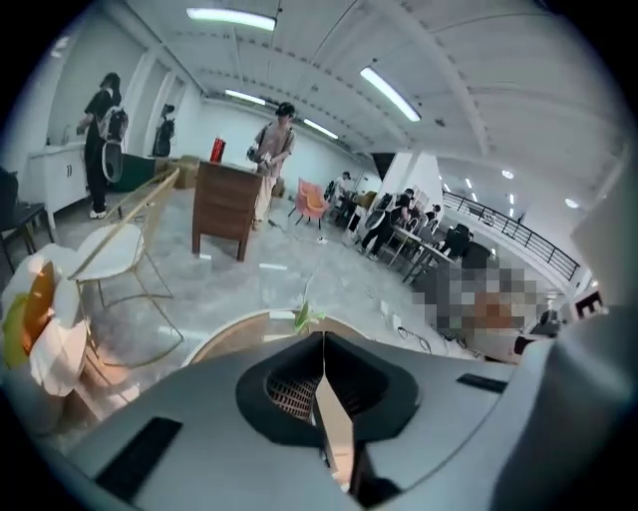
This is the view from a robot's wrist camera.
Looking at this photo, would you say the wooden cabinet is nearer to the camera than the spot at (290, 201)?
yes
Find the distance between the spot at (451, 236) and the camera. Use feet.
7.5ft
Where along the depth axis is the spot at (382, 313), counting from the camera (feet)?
4.7ft
